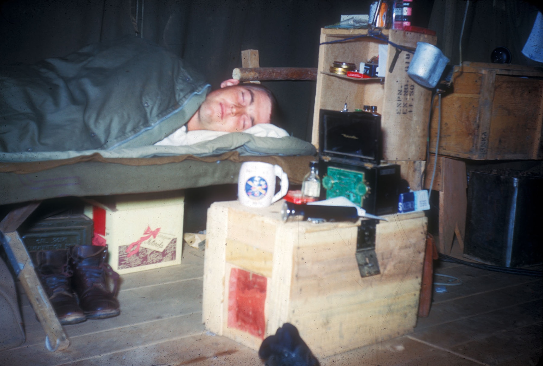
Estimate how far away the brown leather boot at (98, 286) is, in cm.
168.4
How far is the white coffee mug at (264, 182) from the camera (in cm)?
145.0
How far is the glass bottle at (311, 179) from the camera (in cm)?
157.2
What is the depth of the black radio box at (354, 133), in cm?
153.9
